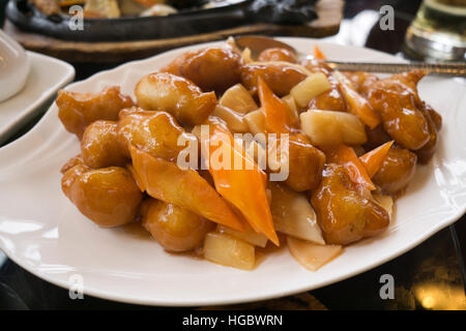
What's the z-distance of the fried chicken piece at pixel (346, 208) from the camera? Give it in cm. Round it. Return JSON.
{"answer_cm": 35}

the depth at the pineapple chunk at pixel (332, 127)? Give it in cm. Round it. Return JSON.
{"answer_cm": 37}

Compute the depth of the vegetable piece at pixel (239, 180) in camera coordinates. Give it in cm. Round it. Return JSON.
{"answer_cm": 34}

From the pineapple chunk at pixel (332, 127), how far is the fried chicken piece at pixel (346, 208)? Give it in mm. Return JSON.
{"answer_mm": 52}

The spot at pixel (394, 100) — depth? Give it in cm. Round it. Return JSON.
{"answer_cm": 39}

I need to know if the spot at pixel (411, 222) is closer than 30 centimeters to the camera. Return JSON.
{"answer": false}

